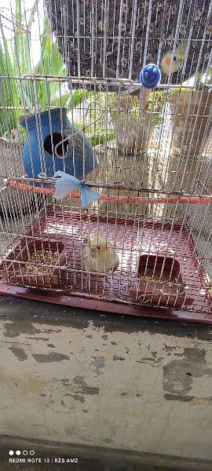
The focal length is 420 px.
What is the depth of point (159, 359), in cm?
107.0
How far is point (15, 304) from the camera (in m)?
1.073
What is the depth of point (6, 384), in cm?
120.7
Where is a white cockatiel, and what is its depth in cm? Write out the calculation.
Pixel: (165, 69)
Opposite edges: (108, 90), (184, 56)
Apparent span = sqrt((184 - 108)^2 + (90 - 56)^2) = 83 px
True span ≈ 22.0 cm
Depth = focal length * true span / apparent span = 420 * 22.0 / 83 = 111.3 cm
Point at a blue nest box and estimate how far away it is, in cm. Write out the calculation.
Pixel: (48, 144)
Opposite edges: (20, 120), (91, 170)
Apparent span = sqrt((91 - 20)^2 + (170 - 120)^2) = 87 px
True span ≈ 21.9 cm
Depth = focal length * true span / apparent span = 420 * 21.9 / 87 = 105.7 cm
